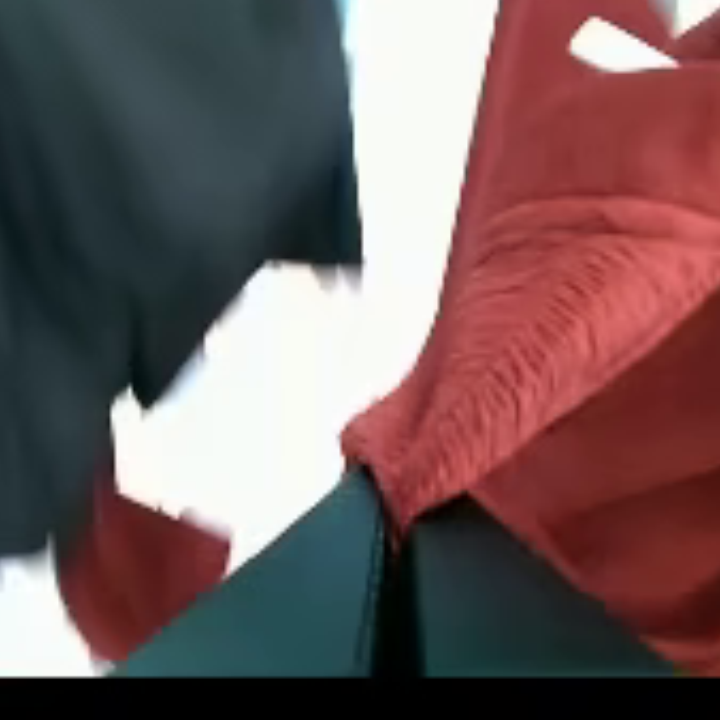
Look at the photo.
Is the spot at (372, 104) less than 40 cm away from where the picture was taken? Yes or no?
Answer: no
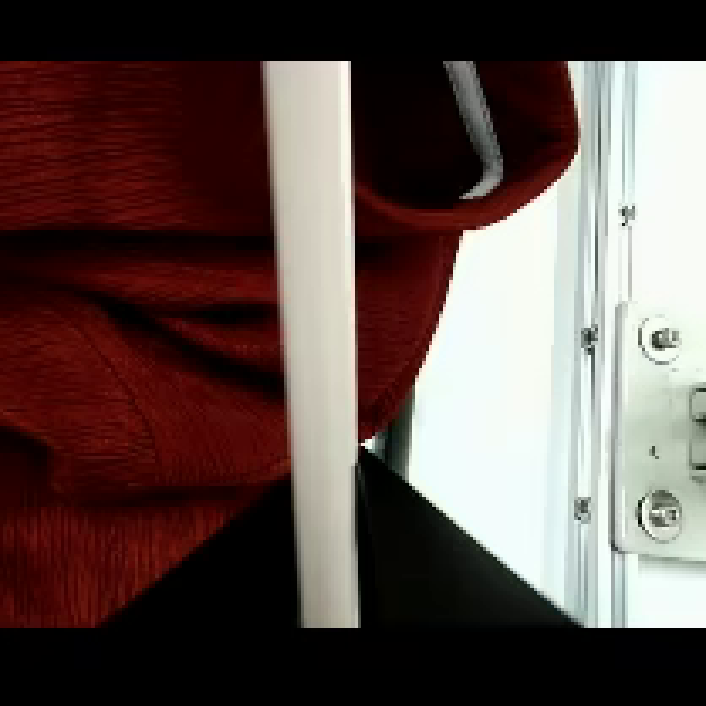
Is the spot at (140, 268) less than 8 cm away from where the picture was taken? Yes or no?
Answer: no
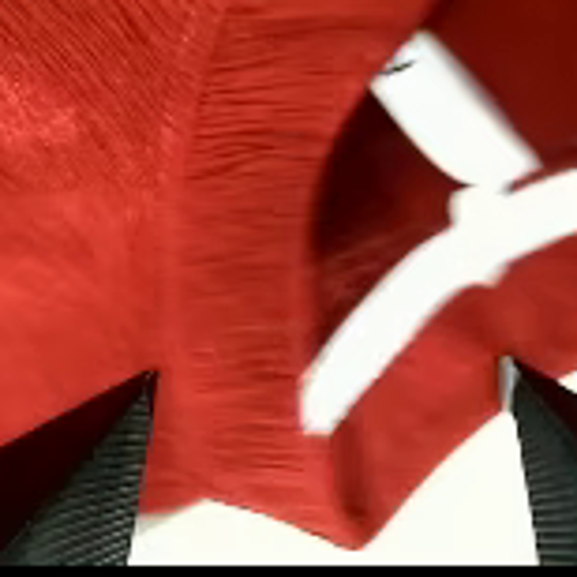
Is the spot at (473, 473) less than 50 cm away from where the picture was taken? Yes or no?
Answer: yes
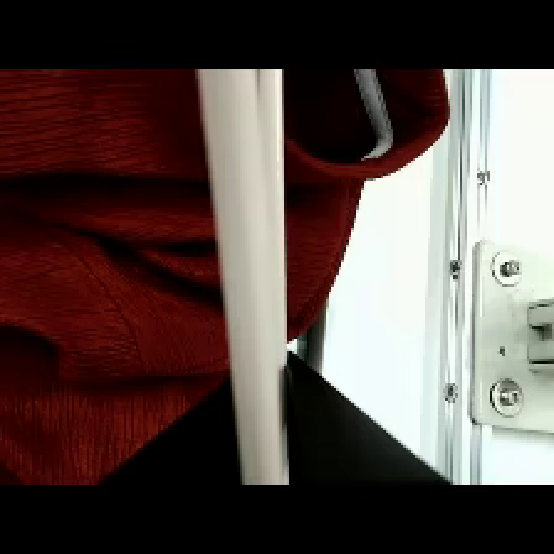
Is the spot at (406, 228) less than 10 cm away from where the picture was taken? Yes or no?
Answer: no
